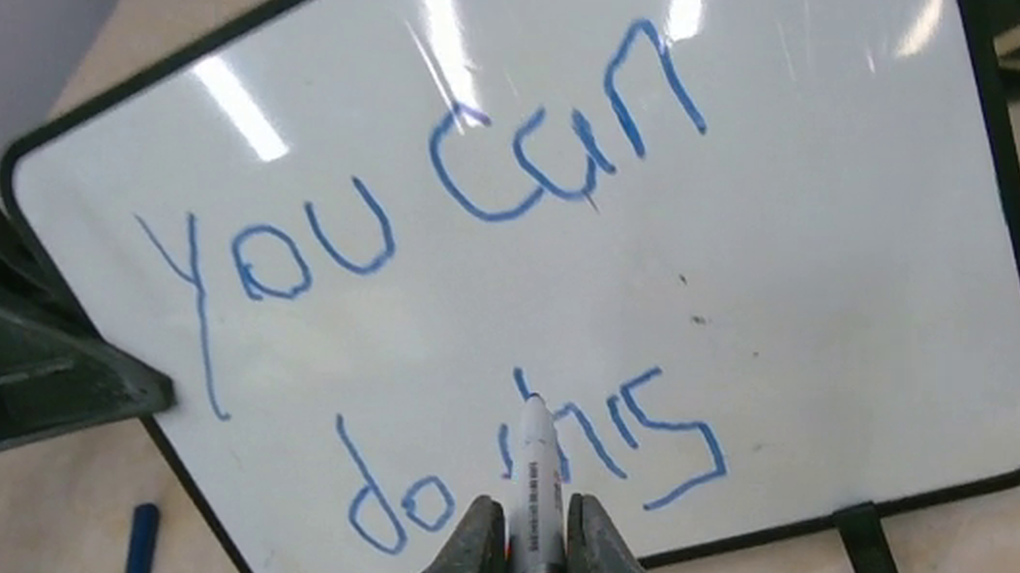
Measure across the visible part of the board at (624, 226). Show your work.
Real size ≈ 29.4 cm
Endpoints: (102, 334), (1012, 147)
Size in pixels = √((1012 - 102)² + (334 - 147)²) = 929 px
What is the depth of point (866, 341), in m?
0.248
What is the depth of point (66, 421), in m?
0.302
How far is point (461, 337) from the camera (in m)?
0.270
